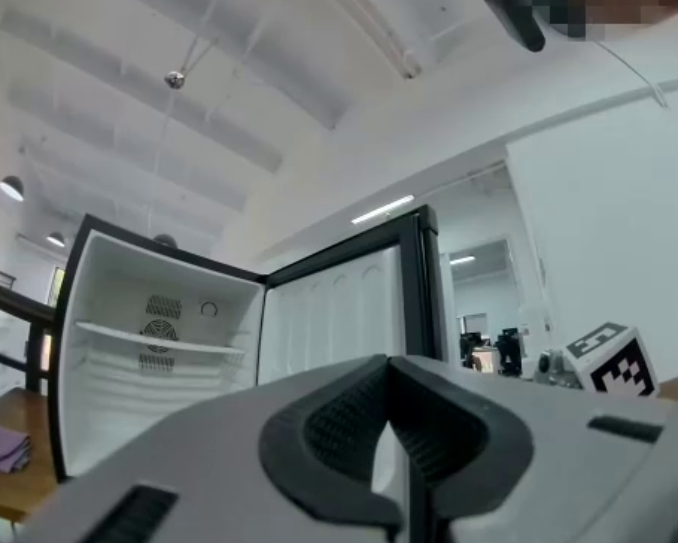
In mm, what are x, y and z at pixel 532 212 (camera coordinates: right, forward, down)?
(1004, 878, -299)

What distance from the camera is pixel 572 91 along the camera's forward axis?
0.640 meters

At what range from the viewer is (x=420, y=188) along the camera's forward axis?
1.672 m

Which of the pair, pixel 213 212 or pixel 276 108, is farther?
pixel 213 212

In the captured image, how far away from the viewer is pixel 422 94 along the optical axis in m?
1.605

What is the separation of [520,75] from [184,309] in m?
2.270

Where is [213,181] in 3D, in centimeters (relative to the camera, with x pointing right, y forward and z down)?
(-245.9, 400.9, -165.6)

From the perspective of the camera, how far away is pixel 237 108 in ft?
8.544

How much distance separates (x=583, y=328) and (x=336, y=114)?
10.781 feet

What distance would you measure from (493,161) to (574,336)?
124.2 centimetres

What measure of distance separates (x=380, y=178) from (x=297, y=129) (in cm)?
194.6

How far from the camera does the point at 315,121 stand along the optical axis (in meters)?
2.737

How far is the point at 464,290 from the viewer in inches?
154.93

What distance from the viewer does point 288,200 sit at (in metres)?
3.076

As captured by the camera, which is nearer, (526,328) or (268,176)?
(526,328)

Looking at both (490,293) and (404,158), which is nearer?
(404,158)

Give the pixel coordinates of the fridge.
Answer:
[151,349]

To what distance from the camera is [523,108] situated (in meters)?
0.896
